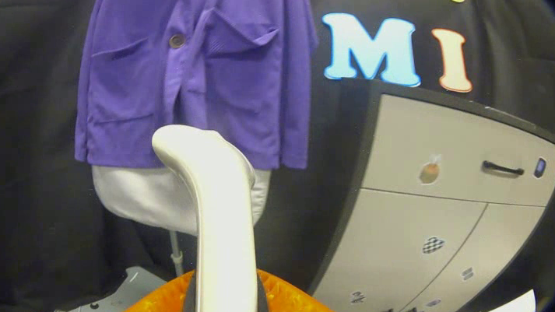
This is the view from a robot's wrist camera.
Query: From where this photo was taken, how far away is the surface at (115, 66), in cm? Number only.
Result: 33.0
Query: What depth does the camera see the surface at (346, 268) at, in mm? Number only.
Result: 409
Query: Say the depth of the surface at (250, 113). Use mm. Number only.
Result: 331
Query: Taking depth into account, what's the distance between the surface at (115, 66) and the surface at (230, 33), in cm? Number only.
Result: 20.1
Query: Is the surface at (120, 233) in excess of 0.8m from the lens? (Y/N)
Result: Y
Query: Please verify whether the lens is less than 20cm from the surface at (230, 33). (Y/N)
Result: N
